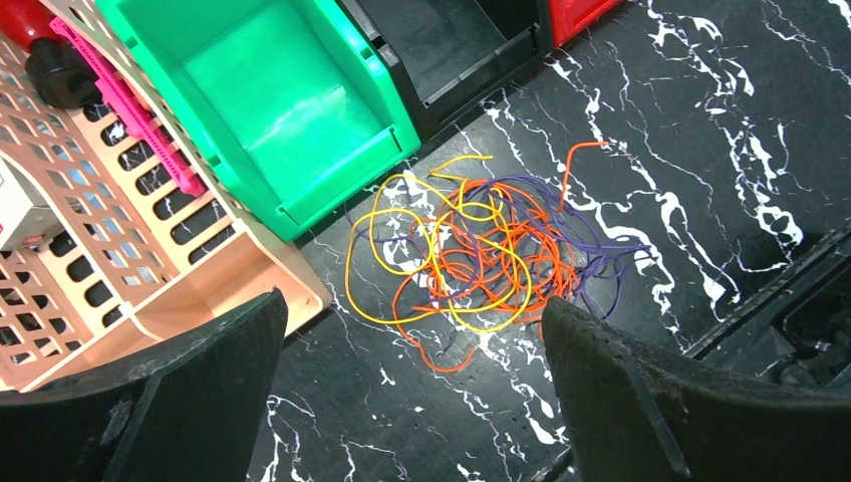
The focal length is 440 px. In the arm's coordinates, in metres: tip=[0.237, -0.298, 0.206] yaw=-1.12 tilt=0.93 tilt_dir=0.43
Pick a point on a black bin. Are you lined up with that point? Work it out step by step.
Black bin: at (453, 45)
Spot straight below the gripper: (405, 281)
Offset right in the image ≈ 0.036 m
Offset up in the image ≈ 0.187 m
Image right, in the arm's axes = (cos(yaw), sin(yaw)) = (cos(-1.12), sin(-1.12)) = (0.436, -0.900)
Image up, in the arm's axes = (-sin(yaw), cos(yaw)) = (0.900, 0.436)
Move = offset right × image right + offset up × image up = 0.036 × (0.436, -0.900) + 0.187 × (0.900, 0.436) = (0.184, 0.049) m
New position = tip + move = (0.237, -0.298) + (0.184, 0.049) = (0.421, -0.249) m
Length of the move = √(0.184² + 0.049²) = 0.190 m
Lined up (within 0.02 m)? 0.190 ≥ 0.02, so no
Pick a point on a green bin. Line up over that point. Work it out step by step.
Green bin: at (267, 72)
Spot straight below the gripper: (405, 281)
Offset right in the image ≈ -0.110 m
Offset up in the image ≈ 0.163 m
Image right, in the arm's axes = (cos(yaw), sin(yaw)) = (cos(-1.12), sin(-1.12)) = (0.436, -0.900)
Image up, in the arm's axes = (-sin(yaw), cos(yaw)) = (0.900, 0.436)
Move = offset right × image right + offset up × image up = -0.110 × (0.436, -0.900) + 0.163 × (0.900, 0.436) = (0.099, 0.170) m
New position = tip + move = (0.237, -0.298) + (0.099, 0.170) = (0.336, -0.128) m
Length of the move = √(0.099² + 0.170²) = 0.197 m
Lined up to begin with (within 0.02 m)? 0.197 ≥ 0.02, so no
